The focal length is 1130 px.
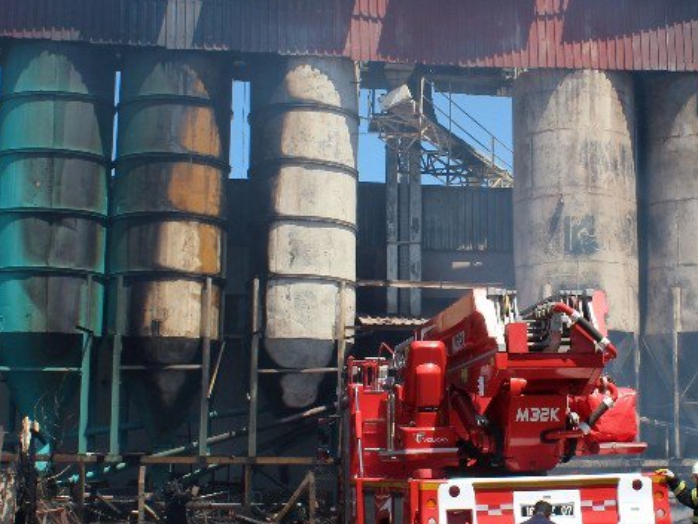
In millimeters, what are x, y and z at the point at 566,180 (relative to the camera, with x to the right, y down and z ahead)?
(5070, -1896, 26032)

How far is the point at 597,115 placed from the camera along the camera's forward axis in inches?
1049

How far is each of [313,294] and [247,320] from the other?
2.48m

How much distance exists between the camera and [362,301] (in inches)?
1130

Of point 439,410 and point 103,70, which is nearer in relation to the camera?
point 439,410

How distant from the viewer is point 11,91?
2634 cm

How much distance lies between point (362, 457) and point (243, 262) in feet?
53.1

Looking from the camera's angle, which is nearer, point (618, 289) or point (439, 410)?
point (439, 410)

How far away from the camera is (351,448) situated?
44.2 ft

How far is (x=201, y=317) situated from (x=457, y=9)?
9.80 m

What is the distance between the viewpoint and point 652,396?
26.8m

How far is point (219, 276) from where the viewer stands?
25.9 m

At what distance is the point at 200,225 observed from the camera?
25657mm

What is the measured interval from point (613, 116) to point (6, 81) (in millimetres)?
14101

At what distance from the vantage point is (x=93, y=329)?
83.2 feet

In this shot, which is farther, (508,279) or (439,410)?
(508,279)

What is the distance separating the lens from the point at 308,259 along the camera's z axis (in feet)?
83.9

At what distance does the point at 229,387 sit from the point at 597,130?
10831 millimetres

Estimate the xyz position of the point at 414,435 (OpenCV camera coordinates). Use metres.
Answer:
(0.65, 1.70, 11.09)

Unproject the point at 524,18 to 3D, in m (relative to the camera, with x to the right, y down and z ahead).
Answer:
(4.33, -6.01, 27.55)

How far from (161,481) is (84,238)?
18.8 feet
